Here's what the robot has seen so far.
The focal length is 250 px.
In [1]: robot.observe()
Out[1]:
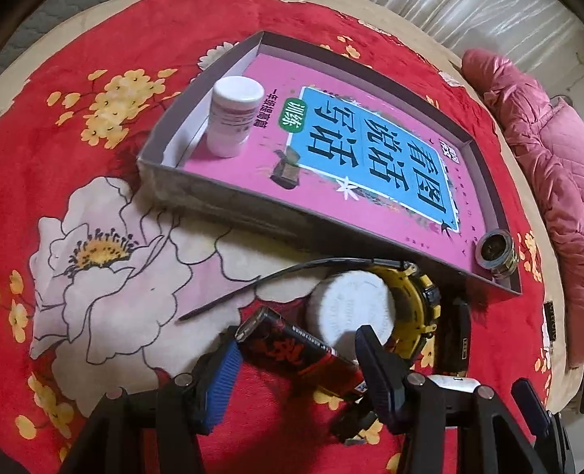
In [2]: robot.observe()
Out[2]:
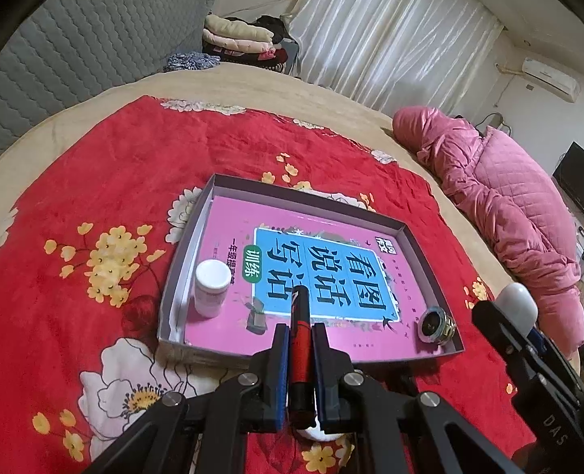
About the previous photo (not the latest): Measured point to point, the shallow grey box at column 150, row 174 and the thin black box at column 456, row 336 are 21 centimetres apart.
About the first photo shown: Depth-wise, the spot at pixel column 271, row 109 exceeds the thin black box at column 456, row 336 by 4 centimetres.
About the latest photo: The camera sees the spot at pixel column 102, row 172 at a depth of 27 centimetres.
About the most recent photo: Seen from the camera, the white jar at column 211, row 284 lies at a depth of 17 centimetres.
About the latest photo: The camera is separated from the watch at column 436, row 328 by 23 centimetres.
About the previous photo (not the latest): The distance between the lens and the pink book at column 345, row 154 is 18 centimetres.
